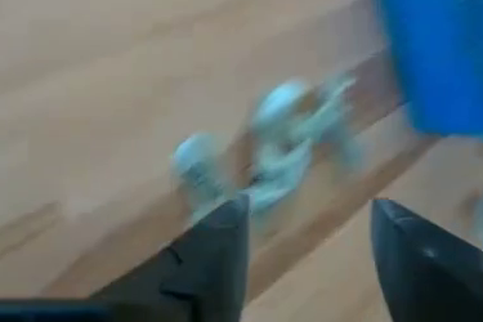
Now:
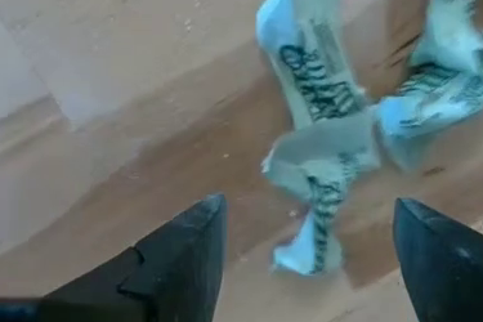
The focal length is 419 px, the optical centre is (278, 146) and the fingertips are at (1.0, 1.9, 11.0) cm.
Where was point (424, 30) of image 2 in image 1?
[252, 161]
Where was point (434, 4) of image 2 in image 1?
[258, 146]
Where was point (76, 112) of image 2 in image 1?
[69, 212]
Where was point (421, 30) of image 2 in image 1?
[251, 161]
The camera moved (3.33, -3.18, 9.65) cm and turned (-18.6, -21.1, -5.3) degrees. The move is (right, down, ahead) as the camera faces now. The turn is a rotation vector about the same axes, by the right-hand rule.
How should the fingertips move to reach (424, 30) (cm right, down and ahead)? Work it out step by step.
Match in image 1: (252, 161)
Lens distortion: small, but the point shifts too little to triangulate reliably
Depth ≈ 11.3 cm
Right of the camera = (x − centre x) × depth / focal length = (424 − 278) × 11.3 / 419 = 3.9 cm
Down from the camera = (y − centre y) × depth / focal length = (30 − 146) × 11.3 / 419 = -3.1 cm
Offset = (right, down, depth) − fingertips = (3.9, -3.1, 11.3) − (1.0, 1.9, 11.0) = (2.9, -5.0, 0.3) cm
Would the fingertips close on that exact spot? no
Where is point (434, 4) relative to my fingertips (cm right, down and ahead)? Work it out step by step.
Match in image 1: (258, 146)
Lens distortion: small
Without the rotation = (258, 146) rotated by (18.6, 21.1, 5.3) degrees = (429, 5)
Shift in x = 429 − 434 = -5 px, too small to triangulate
Depth ≈ 11.0 cm
Right of the camera = (x − centre x) × depth / focal length = (434 − 278) × 11.0 / 419 = 4.1 cm
Down from the camera = (y − centre y) × depth / focal length = (4 − 146) × 11.0 / 419 = -3.7 cm
Offset = (right, down, depth) − fingertips = (4.1, -3.7, 11.0) − (1.0, 1.9, 11.0) = (3.1, -5.6, 0.0) cm
Would the fingertips close on that exact spot? no
